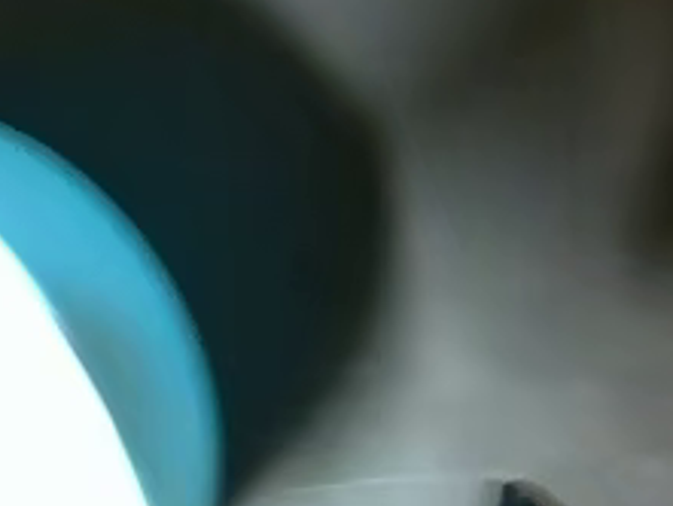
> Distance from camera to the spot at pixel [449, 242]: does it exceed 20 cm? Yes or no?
no
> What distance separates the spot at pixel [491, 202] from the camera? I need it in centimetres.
13.4 cm
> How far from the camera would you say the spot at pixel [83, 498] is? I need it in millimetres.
159 mm
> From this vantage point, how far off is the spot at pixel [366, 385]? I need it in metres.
0.146 m
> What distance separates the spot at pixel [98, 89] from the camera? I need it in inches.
5.6 in
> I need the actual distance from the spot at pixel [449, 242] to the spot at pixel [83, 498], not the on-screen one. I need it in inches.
2.9 in
